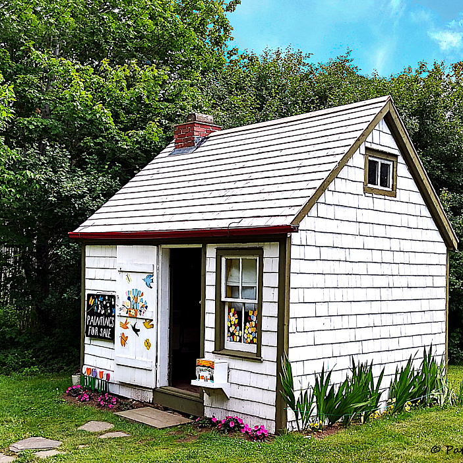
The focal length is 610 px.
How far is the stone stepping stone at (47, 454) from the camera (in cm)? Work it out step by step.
Opposite edges: (34, 453), (64, 452)
True size ≈ 33.7 cm
Size in the image = √((64 − 34)² + (453 − 452)²) = 30 px
Depth = focal length × true size / size in the image = 610 × 33.7 / 30 = 685.2 cm
